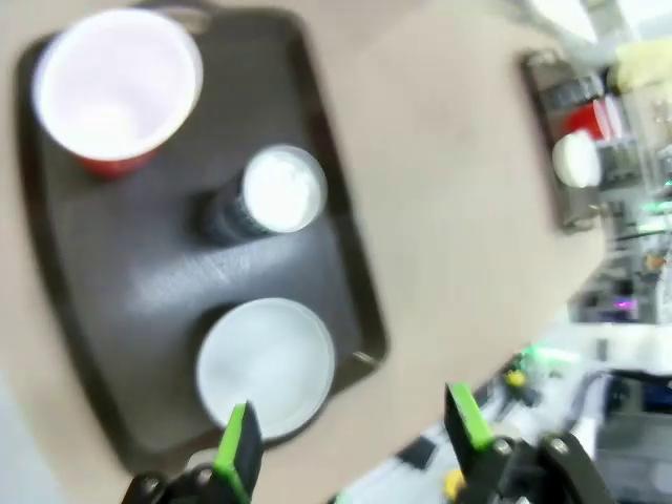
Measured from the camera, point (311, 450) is 38.8 cm away.
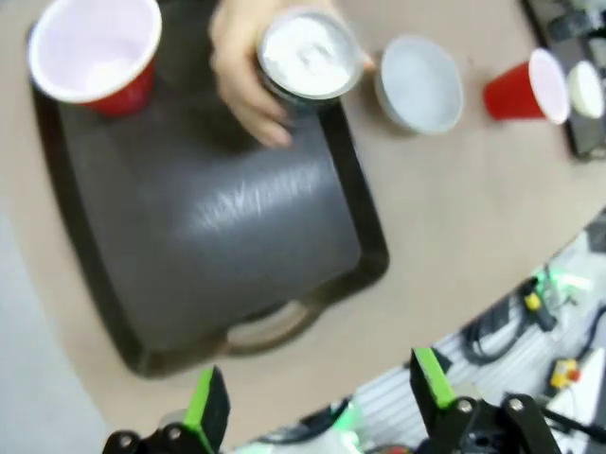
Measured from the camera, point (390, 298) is 40.2 cm away.
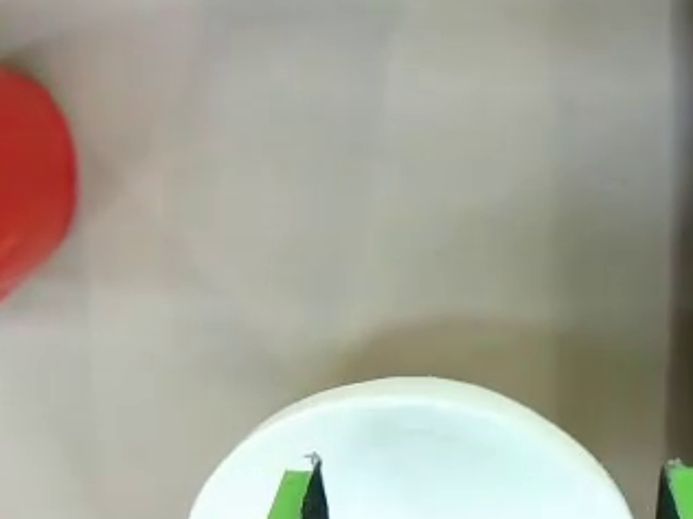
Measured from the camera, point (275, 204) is 21.0 cm away.
